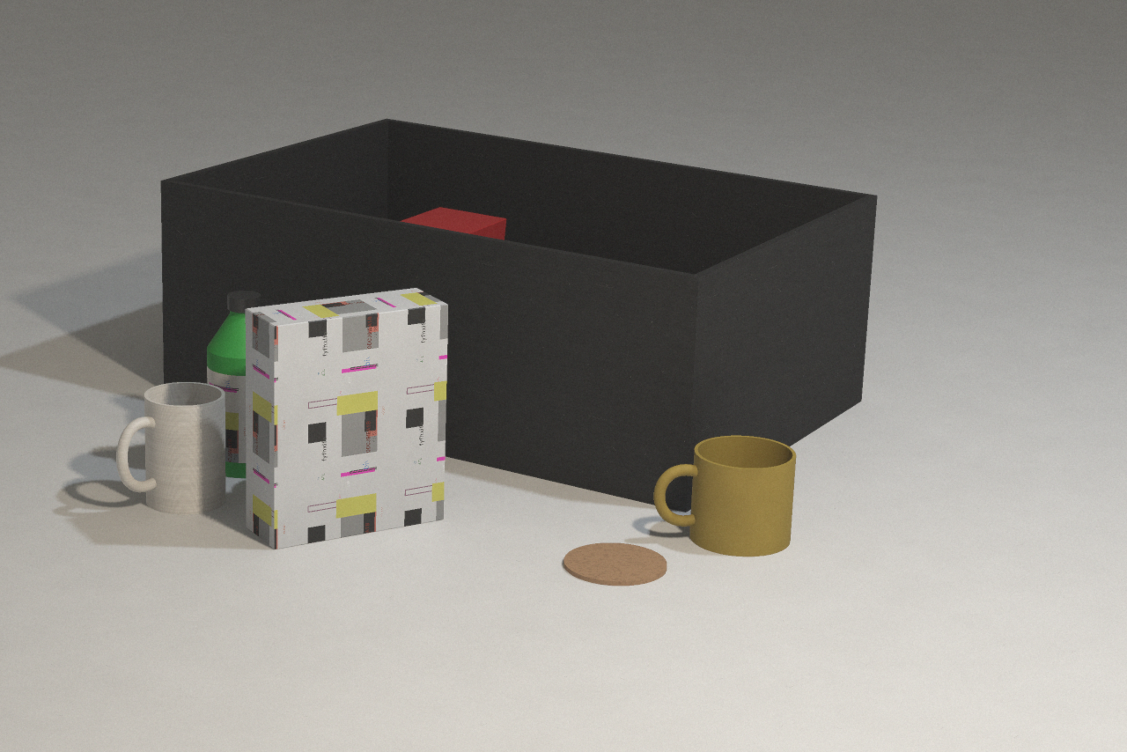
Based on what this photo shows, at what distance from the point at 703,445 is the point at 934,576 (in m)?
0.232

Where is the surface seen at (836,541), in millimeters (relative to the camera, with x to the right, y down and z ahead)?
(241, 146, 2123)

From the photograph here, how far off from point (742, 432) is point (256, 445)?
473 millimetres

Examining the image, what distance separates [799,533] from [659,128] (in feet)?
5.800

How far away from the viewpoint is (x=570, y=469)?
2.229 meters

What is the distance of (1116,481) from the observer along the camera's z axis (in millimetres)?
2300

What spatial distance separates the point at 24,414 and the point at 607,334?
0.610 metres

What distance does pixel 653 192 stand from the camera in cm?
256.4

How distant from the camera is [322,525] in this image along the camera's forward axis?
2.073m

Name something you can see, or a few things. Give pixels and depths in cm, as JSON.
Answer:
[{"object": "mug", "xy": [180, 448], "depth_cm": 210.8}, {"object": "coaster", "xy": [615, 564], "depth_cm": 204.2}]

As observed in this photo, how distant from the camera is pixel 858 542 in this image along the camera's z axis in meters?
2.120

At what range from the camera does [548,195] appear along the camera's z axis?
8.633 ft

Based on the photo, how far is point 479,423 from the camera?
7.443 feet

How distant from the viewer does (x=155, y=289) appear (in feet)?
9.254

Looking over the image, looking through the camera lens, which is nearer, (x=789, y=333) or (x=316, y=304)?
(x=316, y=304)

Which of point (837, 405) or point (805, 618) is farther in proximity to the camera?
point (837, 405)

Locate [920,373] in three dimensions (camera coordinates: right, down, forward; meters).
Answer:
(0.387, -0.002, 2.609)

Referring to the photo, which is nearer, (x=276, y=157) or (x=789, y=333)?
(x=789, y=333)
